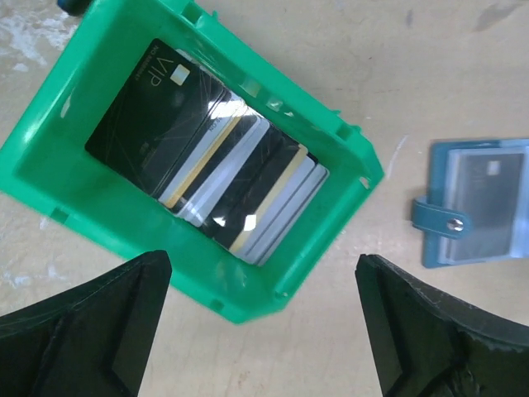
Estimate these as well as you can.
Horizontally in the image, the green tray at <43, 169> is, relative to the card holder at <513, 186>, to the left.
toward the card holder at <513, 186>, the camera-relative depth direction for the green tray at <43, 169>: farther
